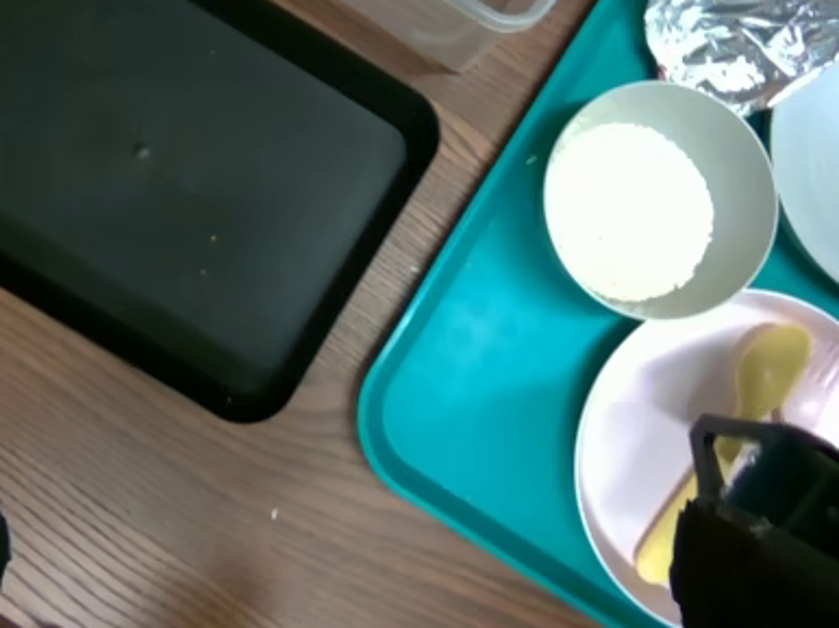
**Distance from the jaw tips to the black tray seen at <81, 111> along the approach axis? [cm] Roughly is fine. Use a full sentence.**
The black tray seen at <81, 111> lies ahead of the gripper tips, along the gripper axis, by 30 cm.

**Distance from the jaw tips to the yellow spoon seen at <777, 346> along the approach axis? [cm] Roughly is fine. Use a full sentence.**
The yellow spoon seen at <777, 346> lies ahead of the gripper tips, along the gripper axis, by 26 cm.

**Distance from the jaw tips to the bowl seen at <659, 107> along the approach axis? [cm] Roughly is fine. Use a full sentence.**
The bowl seen at <659, 107> lies ahead of the gripper tips, along the gripper axis, by 29 cm.

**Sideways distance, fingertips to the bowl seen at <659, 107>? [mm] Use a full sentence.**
For the fingers to line up with the bowl seen at <659, 107>, the hand should shift 165 mm to the right.

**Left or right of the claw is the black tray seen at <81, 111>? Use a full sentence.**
To reach the black tray seen at <81, 111>, the hand has to go left.

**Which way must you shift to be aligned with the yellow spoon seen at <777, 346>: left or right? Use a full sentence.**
From the hand's current position, the yellow spoon seen at <777, 346> is to the right.

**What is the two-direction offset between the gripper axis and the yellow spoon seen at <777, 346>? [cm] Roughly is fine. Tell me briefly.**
Go 24 cm to the right and 13 cm down.

